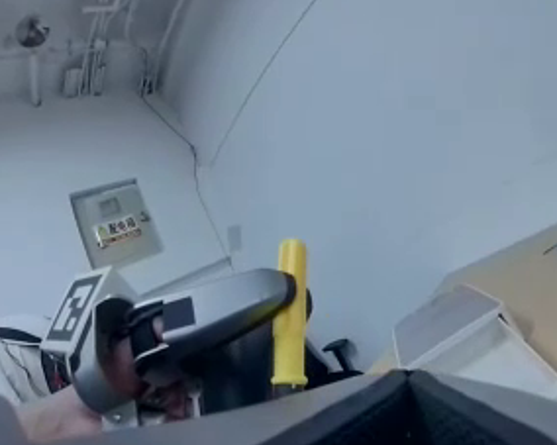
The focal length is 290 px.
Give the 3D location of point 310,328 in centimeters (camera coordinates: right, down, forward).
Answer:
(18.0, 68.2, 188.2)

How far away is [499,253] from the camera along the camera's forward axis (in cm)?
82.0

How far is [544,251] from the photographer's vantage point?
0.562m

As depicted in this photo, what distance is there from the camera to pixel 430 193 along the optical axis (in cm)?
102.1

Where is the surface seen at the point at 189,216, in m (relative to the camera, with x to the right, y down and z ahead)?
(-0.639, -0.042, 2.255)

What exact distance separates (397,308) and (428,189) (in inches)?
24.22

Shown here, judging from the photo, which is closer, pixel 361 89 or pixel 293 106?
pixel 361 89

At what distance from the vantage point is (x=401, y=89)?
1.020 meters

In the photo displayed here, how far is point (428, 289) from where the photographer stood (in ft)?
3.715

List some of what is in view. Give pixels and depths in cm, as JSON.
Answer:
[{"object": "screwdriver", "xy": [289, 312], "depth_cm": 17.3}]

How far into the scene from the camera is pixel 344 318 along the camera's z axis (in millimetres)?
1600

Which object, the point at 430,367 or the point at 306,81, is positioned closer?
the point at 430,367

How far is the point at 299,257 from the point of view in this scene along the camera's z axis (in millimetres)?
196

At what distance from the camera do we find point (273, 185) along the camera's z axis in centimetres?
176.1

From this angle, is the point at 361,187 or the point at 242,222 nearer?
the point at 361,187

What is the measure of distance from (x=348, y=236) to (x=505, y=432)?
1.392 meters

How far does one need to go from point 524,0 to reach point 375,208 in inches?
39.03

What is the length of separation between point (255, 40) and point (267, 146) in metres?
0.605
